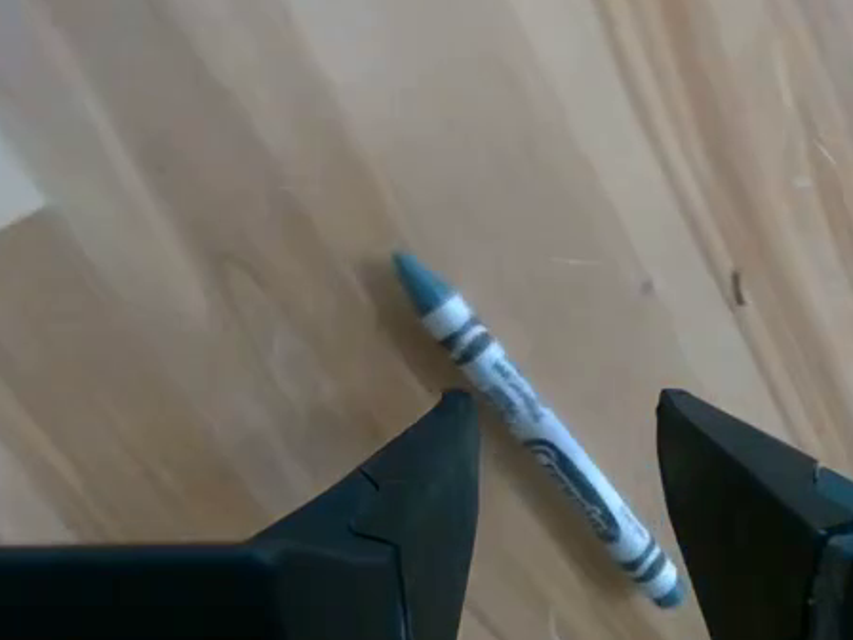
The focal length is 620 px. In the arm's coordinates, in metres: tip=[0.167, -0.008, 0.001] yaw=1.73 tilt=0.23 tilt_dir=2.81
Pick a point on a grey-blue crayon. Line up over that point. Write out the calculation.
Grey-blue crayon: at (534, 429)
Where the gripper would land: (562, 385)
Error right in the image ≈ -0.006 m
Error up in the image ≈ -0.008 m
Image right, in the arm's axes = (cos(yaw), sin(yaw)) = (cos(1.73), sin(1.73)) = (-0.159, 0.987)
Image up, in the arm's axes = (-sin(yaw), cos(yaw)) = (-0.987, -0.159)
Move = error right × image right + error up × image up = -0.006 × (-0.159, 0.987) + (-0.008) × (-0.987, -0.159) = (0.009, -0.005) m
Target = tip + move = (0.167, -0.008) + (0.009, -0.005) = (0.176, -0.013) m
Distance to move = √(0.009² + (-0.005)²) = 0.010 m
Lined up already (within 0.02 m)? 0.010 < 0.02, so yes
